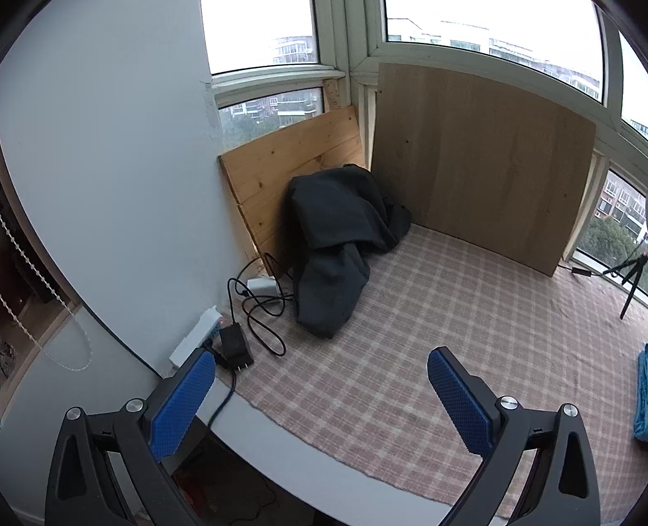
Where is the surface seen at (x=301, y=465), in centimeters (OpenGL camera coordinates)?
(-2.9, -26.5, -26.1)

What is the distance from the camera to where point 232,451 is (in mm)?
276

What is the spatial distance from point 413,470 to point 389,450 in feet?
0.15

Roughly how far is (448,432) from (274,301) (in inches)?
14.73

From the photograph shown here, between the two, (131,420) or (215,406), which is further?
(215,406)

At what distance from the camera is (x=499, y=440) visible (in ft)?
0.15

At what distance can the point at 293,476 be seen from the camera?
0.25 meters

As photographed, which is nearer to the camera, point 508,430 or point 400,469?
point 508,430

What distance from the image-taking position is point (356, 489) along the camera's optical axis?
0.750 ft

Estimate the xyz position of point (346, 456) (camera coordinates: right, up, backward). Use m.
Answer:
(0.031, -0.253, -0.267)

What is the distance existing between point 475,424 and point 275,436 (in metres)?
0.32

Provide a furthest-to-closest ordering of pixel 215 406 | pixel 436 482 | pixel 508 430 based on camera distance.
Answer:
pixel 215 406 > pixel 436 482 > pixel 508 430

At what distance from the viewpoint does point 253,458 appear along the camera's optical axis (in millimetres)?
267

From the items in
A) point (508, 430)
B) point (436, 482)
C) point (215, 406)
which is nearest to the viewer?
point (508, 430)

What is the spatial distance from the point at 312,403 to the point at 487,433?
0.33 metres

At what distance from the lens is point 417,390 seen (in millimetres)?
328

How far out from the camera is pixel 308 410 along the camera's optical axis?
12.75 inches

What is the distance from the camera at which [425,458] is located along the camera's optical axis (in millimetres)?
250

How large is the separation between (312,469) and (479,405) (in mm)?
303

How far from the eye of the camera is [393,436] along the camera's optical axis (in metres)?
0.28

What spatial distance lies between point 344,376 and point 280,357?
0.11 m

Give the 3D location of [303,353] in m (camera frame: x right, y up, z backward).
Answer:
(-0.032, -0.145, -0.396)
